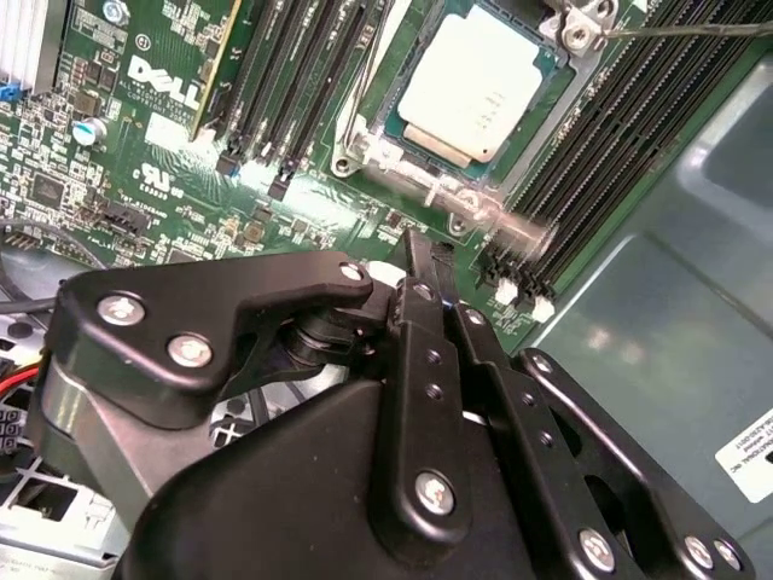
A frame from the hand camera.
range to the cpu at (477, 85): 17cm
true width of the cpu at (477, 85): 4cm
